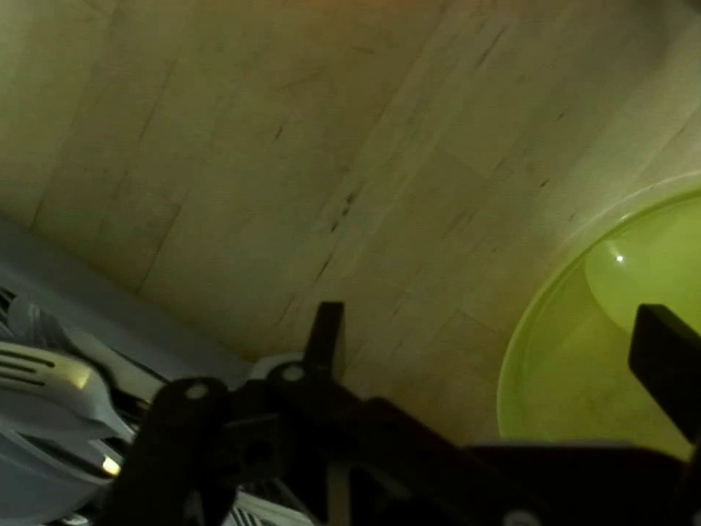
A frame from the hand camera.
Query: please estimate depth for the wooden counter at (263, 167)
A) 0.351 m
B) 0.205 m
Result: B
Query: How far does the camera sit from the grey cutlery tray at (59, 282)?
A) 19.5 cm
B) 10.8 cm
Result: A
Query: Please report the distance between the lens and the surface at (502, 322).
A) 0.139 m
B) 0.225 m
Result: B
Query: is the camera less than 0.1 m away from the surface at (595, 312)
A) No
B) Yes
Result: A
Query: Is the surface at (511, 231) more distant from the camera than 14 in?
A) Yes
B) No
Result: B
